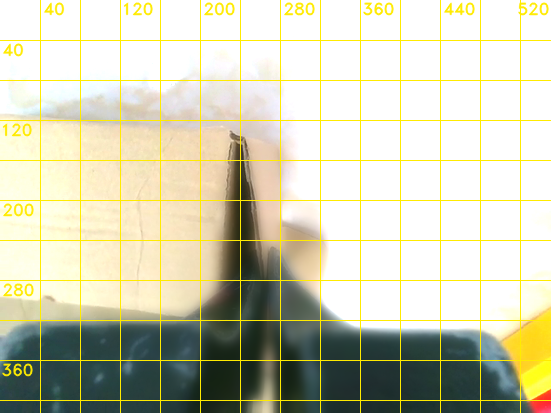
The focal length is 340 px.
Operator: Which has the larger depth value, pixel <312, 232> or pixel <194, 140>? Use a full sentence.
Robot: In terms of distance to the camera, between pixel <312, 232> and pixel <194, 140> the larger belongs to pixel <312, 232>.
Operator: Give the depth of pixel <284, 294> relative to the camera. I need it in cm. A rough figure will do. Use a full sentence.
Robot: From the look of it, pixel <284, 294> is 9 cm from the camera.
